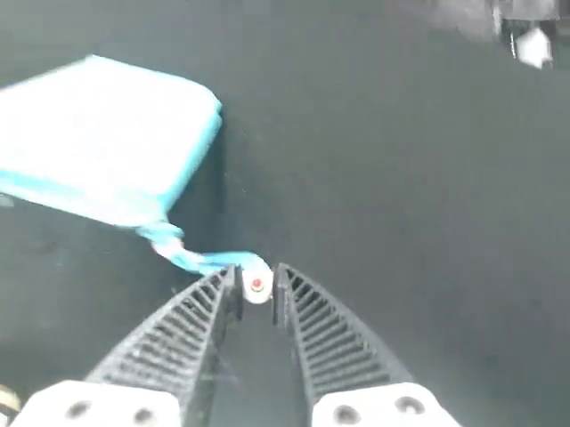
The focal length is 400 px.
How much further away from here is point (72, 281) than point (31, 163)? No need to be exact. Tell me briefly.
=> Close to 8 centimeters.
